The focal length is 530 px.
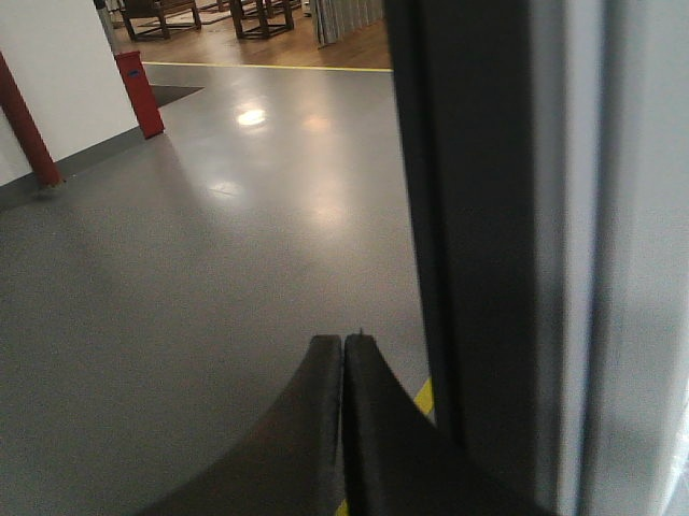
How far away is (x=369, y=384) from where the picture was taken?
0.093 meters

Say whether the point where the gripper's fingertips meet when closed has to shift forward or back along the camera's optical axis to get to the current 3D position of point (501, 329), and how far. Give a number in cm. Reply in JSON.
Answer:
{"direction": "forward", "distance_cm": 3.3}

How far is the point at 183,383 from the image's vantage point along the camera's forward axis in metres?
1.589

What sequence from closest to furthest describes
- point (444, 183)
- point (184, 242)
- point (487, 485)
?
point (487, 485) → point (444, 183) → point (184, 242)

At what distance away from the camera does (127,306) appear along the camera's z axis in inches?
77.87

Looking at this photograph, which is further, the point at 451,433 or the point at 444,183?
the point at 444,183

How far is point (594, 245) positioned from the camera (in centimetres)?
14.1

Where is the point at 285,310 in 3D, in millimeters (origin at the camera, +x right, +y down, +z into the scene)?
(-205, 233, 1804)

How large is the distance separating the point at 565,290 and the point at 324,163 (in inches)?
106.23

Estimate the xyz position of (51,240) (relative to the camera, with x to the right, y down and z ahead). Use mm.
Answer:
(-1414, -8, 2568)

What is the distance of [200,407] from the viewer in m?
1.493

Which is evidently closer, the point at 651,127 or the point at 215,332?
the point at 651,127

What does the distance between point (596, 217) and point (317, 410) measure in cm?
9.4

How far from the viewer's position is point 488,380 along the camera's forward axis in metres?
0.164

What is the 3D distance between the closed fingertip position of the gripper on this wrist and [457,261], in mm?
52

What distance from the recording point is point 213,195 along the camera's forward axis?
269.9cm

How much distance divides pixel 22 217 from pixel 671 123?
3267 mm

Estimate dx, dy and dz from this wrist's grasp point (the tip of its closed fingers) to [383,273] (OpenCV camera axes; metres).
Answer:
(0.131, 0.081, 1.730)

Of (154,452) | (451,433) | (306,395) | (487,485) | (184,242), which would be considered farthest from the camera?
(184,242)

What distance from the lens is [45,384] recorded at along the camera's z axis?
1688 millimetres

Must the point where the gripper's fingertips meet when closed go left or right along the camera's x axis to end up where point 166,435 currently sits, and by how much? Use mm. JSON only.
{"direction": "left", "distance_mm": 480}

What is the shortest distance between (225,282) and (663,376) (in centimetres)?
193.9

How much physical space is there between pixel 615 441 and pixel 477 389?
0.146 ft

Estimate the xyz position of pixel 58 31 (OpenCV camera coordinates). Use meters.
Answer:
(-1.609, -1.180, 2.996)

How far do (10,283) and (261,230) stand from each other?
42.74 inches

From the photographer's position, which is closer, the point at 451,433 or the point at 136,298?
the point at 451,433

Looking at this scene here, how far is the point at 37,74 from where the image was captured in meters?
2.945
